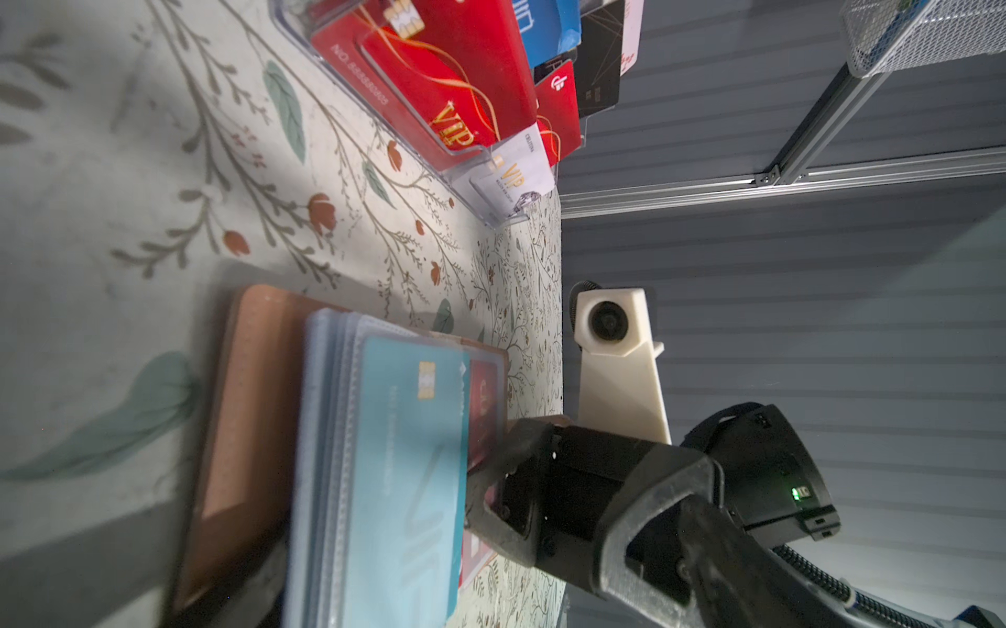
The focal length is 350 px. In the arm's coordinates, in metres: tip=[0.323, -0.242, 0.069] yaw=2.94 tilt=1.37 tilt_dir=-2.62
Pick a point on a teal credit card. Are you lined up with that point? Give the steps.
Teal credit card: at (389, 572)
Going straight down, the gripper lands at: (386, 509)
Offset right in the picture: about 0.004 m
Offset up in the picture: about -0.015 m
Picture right, in the arm's axes = (cos(yaw), sin(yaw)) = (cos(2.94), sin(2.94)) = (-0.980, 0.200)
Picture up, in the arm's axes = (-sin(yaw), cos(yaw)) = (-0.200, -0.980)
Move = offset right * picture right + offset up * picture up = 0.004 * (-0.980, 0.200) + (-0.015) * (-0.200, -0.980) = (-0.001, 0.015) m
Goal = tip + move = (0.323, -0.242) + (-0.001, 0.015) = (0.322, -0.227) m
Distance to move = sqrt((-0.001)^2 + 0.015^2) = 0.015 m
Lined up (within 0.02 m)? 0.015 < 0.02, so yes
